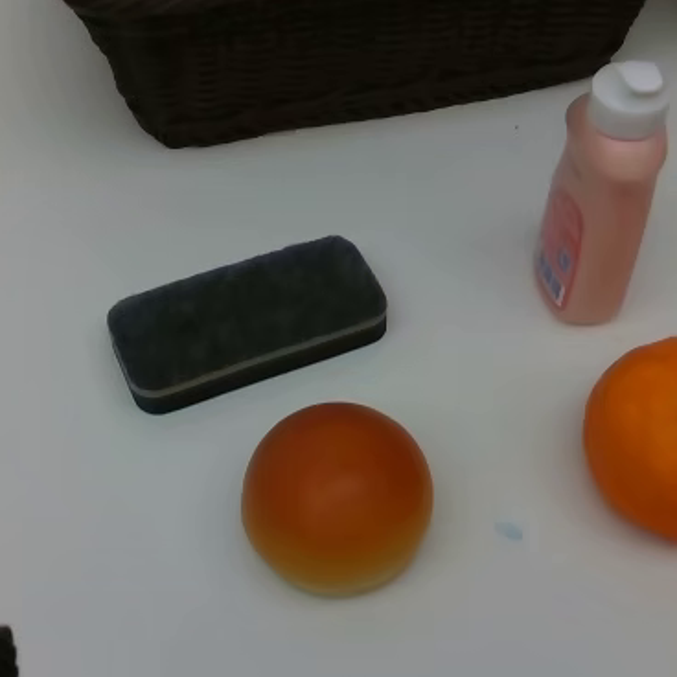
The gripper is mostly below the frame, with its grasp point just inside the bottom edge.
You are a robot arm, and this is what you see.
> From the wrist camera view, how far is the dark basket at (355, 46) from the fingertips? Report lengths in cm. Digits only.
39.0
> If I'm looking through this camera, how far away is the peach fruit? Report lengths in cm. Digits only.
33.8
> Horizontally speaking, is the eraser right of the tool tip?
No
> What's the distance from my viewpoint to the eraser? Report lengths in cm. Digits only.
41.9
